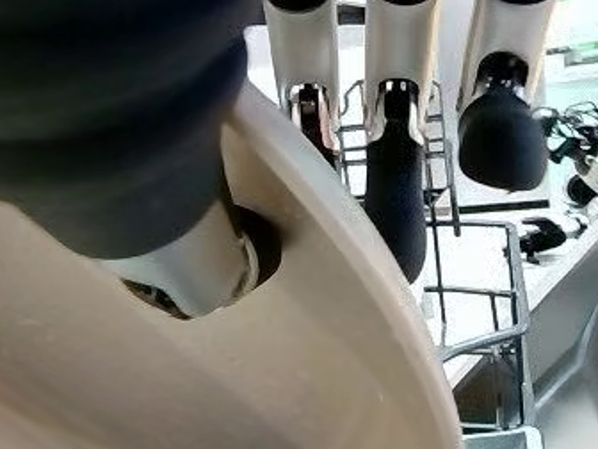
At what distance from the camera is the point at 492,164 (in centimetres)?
12.1

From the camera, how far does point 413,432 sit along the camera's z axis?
11.0 cm

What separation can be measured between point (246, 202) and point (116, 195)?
3.1cm

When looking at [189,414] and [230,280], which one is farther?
[189,414]

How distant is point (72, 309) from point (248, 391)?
0.049m

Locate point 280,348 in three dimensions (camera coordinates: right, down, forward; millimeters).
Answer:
(-4, 27, 121)

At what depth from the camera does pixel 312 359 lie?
118mm

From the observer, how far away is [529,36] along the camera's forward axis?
12.1 cm

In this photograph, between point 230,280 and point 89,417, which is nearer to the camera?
point 230,280

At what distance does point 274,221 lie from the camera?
9.3cm

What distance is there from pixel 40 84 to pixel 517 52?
0.102m

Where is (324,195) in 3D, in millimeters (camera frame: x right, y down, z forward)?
(4, -4, 86)

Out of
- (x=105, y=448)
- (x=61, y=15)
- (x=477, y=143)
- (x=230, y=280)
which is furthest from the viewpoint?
(x=105, y=448)

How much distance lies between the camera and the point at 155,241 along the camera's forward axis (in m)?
0.073

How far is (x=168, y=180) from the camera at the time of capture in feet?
0.217

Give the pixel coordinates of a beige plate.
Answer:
[216,401]

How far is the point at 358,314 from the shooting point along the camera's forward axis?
0.100 meters

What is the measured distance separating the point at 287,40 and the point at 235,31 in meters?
0.077
